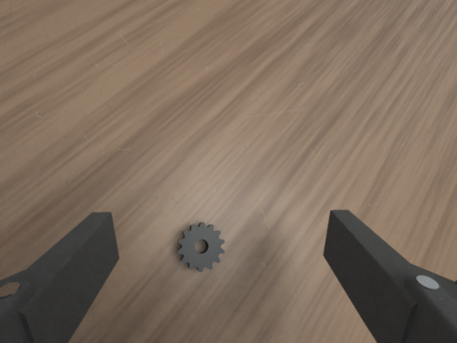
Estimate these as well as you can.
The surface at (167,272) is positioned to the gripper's left.
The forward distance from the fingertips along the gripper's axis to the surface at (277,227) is 4 cm.
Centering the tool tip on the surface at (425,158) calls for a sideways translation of 17 cm right.
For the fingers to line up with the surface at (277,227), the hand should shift 3 cm right.
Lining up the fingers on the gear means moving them 1 cm left and 2 cm down.
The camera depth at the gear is 13 cm.
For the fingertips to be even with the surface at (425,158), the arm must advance 9 cm.
